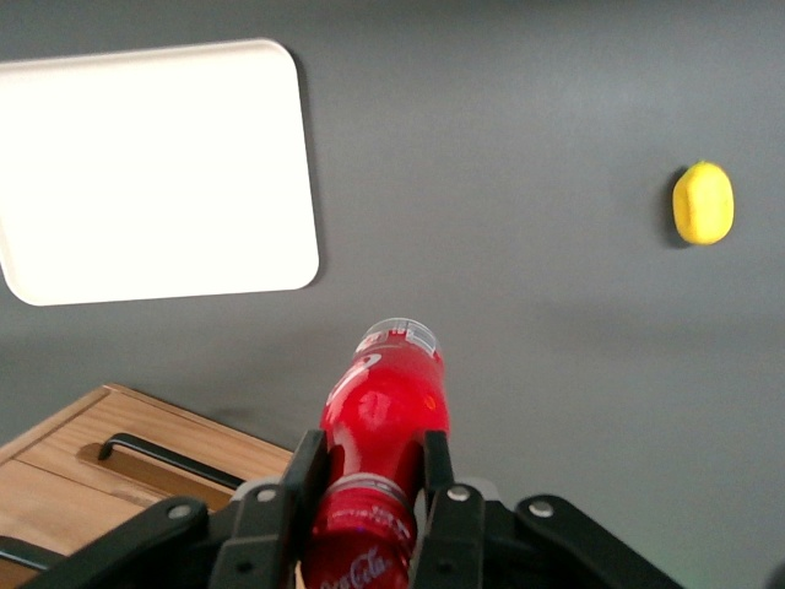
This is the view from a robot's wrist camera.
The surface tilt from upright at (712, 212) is 81 degrees.
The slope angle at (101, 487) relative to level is 86 degrees.
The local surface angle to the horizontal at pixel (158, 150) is 1 degree.
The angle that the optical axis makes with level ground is 76 degrees.
